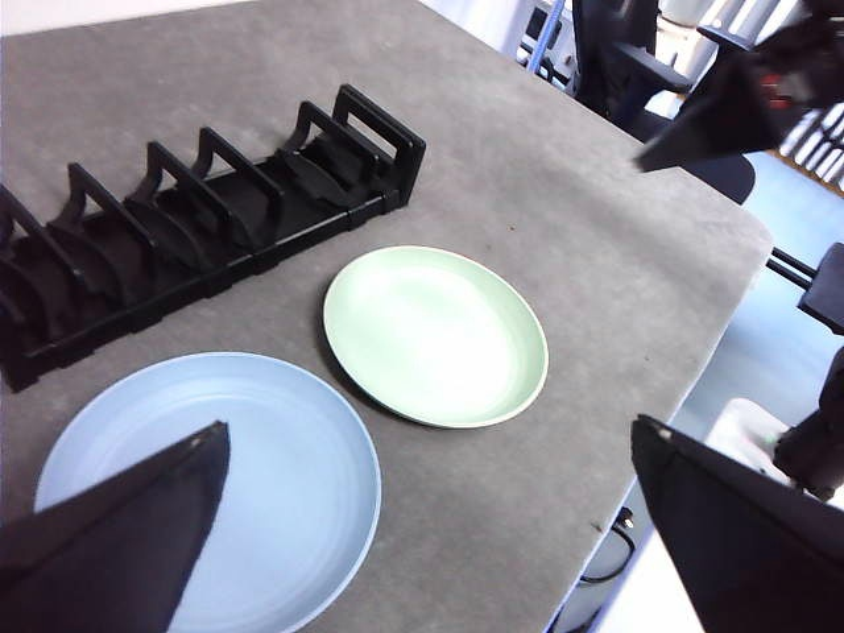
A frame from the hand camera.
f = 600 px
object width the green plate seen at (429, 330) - 20 cm
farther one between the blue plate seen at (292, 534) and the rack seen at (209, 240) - the rack
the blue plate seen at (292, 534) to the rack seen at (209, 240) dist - 26 cm
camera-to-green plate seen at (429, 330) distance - 54 cm
